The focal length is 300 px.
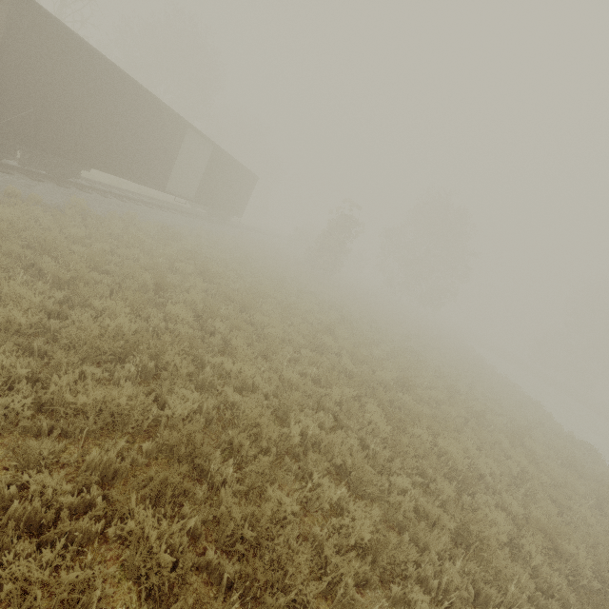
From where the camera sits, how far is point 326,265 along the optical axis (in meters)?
27.5

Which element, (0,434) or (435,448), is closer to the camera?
(0,434)

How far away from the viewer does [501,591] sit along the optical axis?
4.36m

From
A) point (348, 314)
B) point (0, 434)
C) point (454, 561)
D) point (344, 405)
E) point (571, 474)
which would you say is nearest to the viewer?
point (0, 434)

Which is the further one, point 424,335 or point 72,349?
point 424,335

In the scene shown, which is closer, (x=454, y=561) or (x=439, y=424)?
(x=454, y=561)

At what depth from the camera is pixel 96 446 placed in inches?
149

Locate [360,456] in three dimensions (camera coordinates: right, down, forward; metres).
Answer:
(0.99, 2.70, 5.42)

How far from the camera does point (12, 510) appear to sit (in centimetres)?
265

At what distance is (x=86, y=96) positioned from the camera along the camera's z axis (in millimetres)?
10320

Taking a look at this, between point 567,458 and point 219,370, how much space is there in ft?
42.7

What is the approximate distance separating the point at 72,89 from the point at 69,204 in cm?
364

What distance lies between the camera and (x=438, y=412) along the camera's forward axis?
968 centimetres

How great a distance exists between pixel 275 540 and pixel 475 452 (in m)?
6.51

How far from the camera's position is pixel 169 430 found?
4.44 m

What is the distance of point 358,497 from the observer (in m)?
5.12

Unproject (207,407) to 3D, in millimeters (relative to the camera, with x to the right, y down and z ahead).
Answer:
(-1566, 1674, 4938)

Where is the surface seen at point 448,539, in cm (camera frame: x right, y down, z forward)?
(219, 357, 463)

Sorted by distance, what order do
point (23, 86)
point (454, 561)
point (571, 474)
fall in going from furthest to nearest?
point (571, 474) → point (23, 86) → point (454, 561)
